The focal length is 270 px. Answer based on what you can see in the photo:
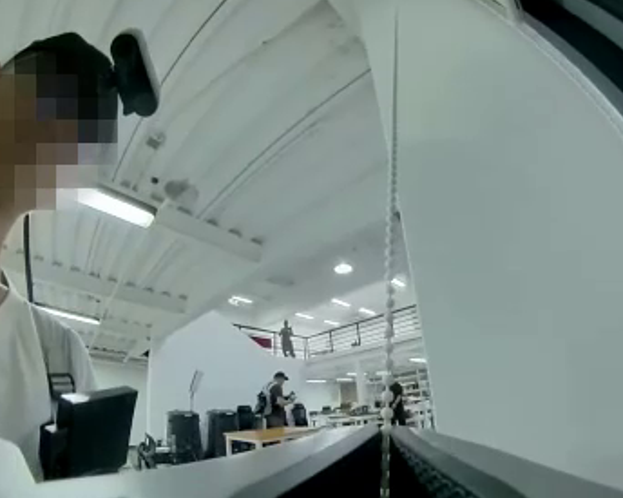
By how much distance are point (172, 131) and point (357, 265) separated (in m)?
2.564

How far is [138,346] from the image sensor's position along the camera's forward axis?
420.2 cm

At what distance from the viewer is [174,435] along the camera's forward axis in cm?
324.0

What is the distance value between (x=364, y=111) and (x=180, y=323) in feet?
11.582

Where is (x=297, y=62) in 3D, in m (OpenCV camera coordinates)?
(-0.106, -0.899, 1.263)

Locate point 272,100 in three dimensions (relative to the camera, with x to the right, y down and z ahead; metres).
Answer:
(-0.230, -0.783, 1.444)

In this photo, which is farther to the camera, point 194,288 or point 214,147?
point 194,288

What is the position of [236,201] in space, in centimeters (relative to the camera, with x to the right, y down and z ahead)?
(-56.1, -35.2, 212.1)

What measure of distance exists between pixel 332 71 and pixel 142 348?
15.619ft

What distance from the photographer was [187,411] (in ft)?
12.417

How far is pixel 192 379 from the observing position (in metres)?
4.058

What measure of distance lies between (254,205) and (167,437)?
341.2 cm

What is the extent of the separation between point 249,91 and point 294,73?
25.0 cm

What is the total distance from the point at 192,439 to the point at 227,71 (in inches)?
174.40

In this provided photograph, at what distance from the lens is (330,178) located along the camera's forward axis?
6.277 feet

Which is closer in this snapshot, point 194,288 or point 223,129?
point 223,129

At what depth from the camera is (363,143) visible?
1.651 metres

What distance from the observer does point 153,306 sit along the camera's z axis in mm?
3360

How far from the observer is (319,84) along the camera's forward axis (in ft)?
4.441

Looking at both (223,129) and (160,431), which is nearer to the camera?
(223,129)

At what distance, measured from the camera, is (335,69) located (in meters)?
1.283
